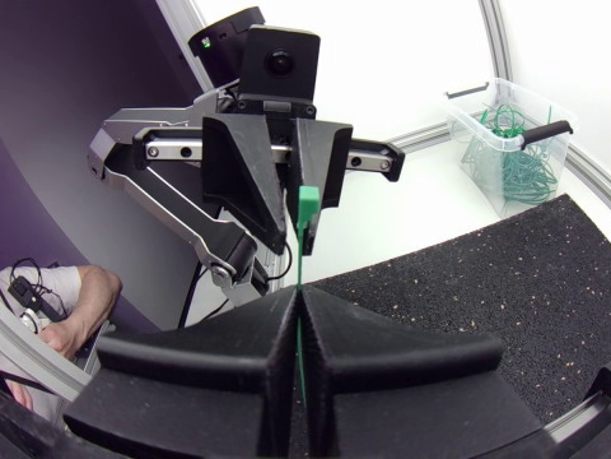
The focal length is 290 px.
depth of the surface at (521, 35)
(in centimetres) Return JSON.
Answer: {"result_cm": 42.7}
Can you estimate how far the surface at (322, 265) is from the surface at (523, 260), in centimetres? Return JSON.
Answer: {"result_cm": 36.1}
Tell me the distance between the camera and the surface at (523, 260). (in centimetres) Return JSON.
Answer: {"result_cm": 35.2}
